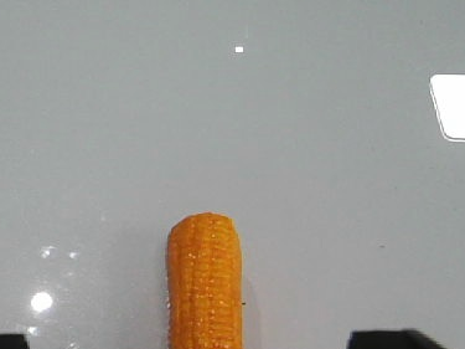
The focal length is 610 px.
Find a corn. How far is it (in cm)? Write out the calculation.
Pixel: (205, 258)
Endpoints: (170, 336), (241, 335)
Apparent size = √((241 - 170)² + (336 - 335)²) = 71 px
True size ≈ 3.7 cm
Distance = focal length × true size / apparent size = 610 × 3.7 / 71 = 31.8 cm
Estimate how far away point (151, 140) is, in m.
0.46
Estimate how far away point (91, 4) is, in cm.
56.4
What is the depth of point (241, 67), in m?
0.51
